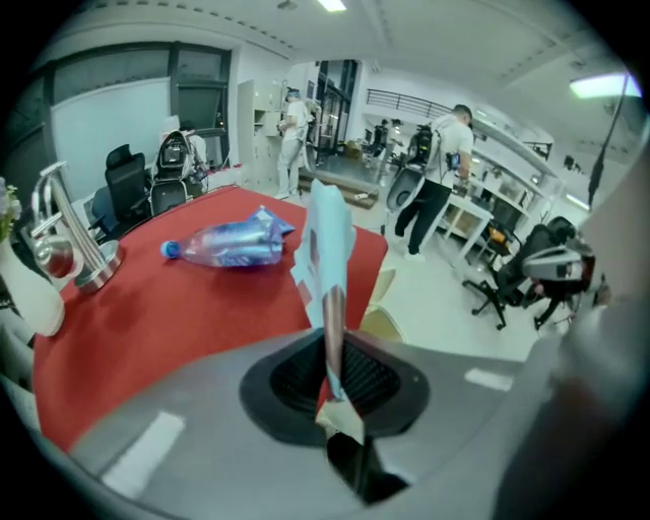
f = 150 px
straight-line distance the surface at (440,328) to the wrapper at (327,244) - 1413 mm
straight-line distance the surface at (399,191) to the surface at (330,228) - 1507 mm
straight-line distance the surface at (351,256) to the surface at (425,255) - 1821 mm
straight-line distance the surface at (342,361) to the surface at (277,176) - 3166 mm
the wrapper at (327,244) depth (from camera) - 103 mm
